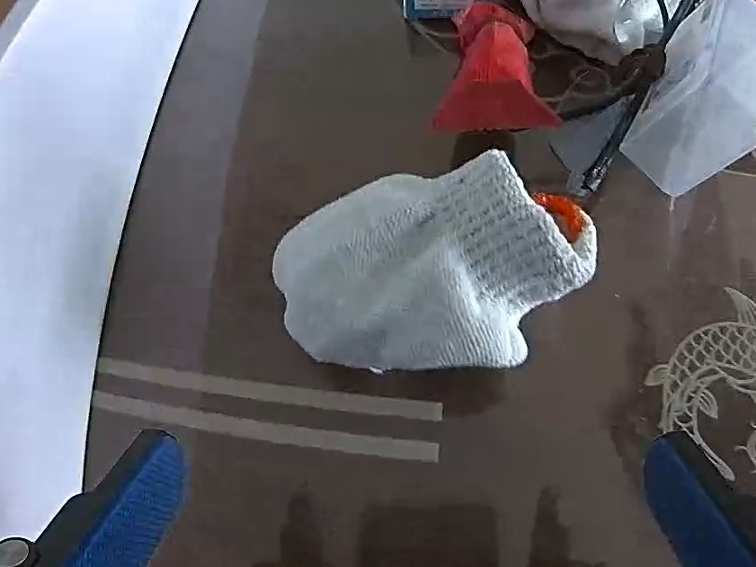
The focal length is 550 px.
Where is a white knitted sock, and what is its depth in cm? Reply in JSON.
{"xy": [423, 283], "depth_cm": 14.9}
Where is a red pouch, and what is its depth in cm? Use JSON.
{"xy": [491, 85], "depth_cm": 18.2}
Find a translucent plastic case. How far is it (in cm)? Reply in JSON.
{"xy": [709, 94], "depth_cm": 16.2}
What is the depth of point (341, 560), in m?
0.155
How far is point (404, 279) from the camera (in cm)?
15.2
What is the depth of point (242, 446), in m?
0.173
